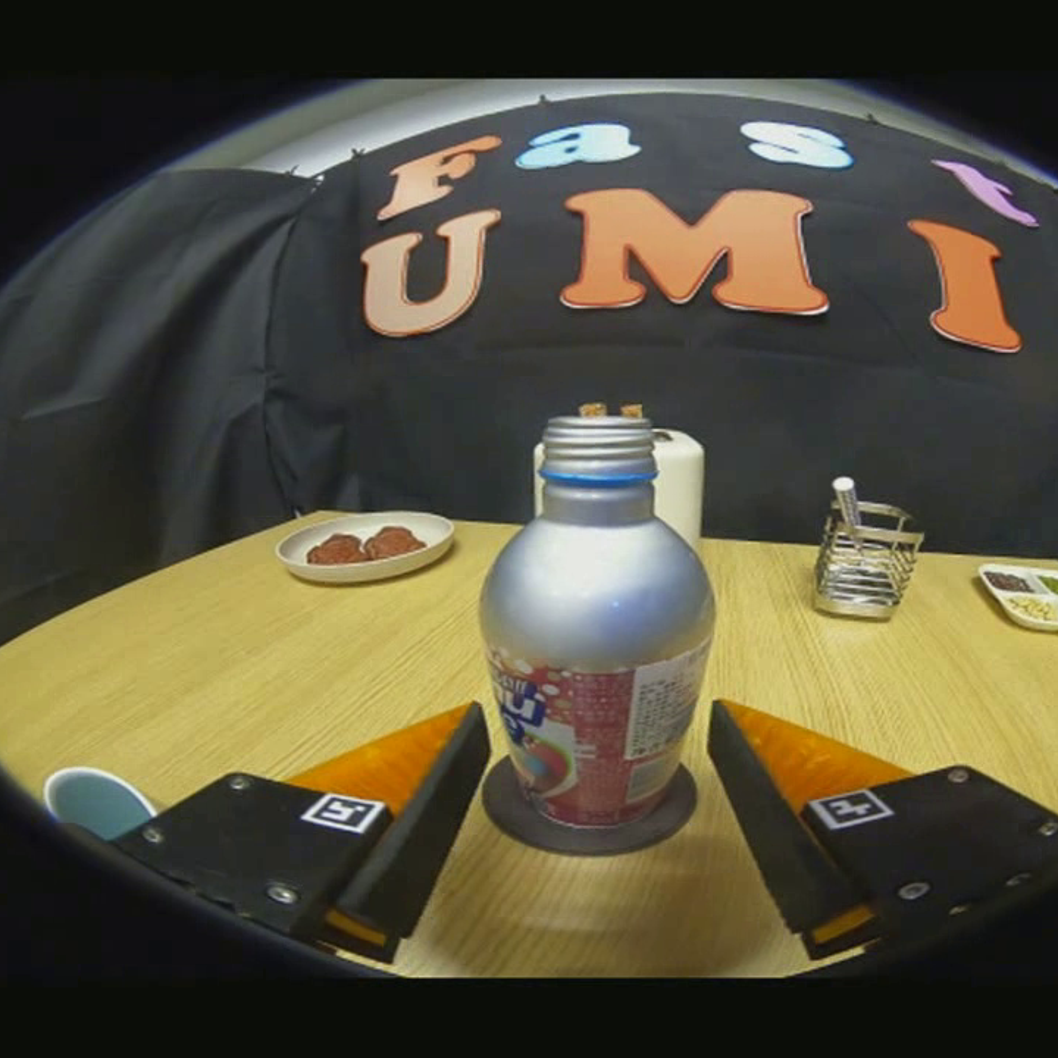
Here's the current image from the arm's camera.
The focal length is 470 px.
which way does the bottle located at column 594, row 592 move in the image to get to the dark round coaster located at column 516, row 817, up or down? down
How does the bottle compare with the dark round coaster located at column 516, row 817 in distance from the camera? Answer closer or farther. closer
Is the bottle narrow enough to fit between the fingers when they open to 5 cm? Answer yes or no. No
